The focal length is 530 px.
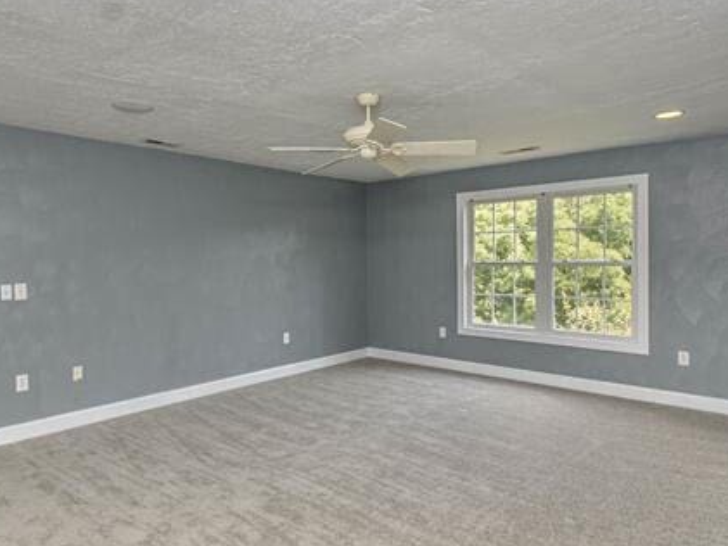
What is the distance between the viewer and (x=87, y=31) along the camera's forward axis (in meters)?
2.28

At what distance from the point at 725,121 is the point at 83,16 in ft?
15.1

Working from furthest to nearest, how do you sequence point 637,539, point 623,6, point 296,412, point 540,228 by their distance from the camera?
point 540,228 > point 296,412 > point 637,539 > point 623,6

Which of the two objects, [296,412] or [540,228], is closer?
[296,412]

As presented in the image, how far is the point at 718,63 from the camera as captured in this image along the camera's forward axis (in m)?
3.08

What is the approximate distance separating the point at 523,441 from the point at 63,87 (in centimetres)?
394

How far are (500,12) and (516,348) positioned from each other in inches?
172

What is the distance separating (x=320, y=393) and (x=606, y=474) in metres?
2.66

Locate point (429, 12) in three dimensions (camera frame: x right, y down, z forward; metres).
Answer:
(0.26, -1.09, 2.26)

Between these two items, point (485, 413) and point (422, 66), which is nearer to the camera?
point (422, 66)

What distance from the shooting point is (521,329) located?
6.12m

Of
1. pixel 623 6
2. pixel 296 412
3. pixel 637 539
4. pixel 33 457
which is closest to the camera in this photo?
pixel 623 6

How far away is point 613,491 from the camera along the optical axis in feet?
10.8

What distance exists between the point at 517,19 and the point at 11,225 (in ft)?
12.3

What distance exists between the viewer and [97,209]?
440 cm

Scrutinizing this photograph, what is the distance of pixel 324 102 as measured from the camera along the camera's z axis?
3.46 m

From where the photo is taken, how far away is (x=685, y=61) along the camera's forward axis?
3029mm

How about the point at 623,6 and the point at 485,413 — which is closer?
the point at 623,6

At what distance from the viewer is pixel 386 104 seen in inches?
139

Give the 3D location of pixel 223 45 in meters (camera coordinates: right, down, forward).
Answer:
(-0.68, -1.09, 2.50)

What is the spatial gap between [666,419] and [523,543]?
107 inches

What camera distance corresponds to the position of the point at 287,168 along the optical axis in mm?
5953

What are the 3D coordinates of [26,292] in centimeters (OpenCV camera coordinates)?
(-265, 16, 393)
